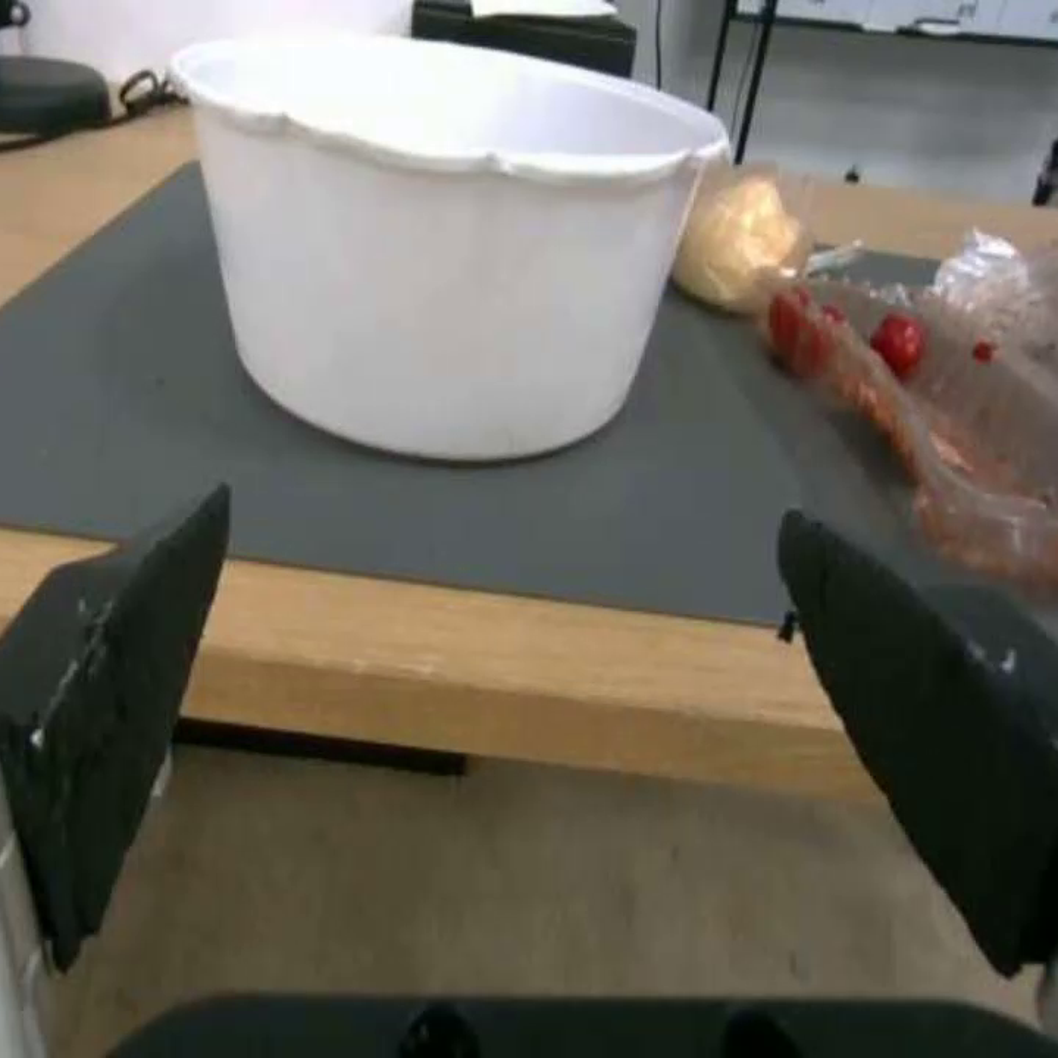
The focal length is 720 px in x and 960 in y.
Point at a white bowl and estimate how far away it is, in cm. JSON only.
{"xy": [448, 222], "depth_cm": 22.5}
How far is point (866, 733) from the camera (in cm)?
10.3
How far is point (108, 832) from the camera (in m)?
0.09
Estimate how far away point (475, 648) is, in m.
0.22
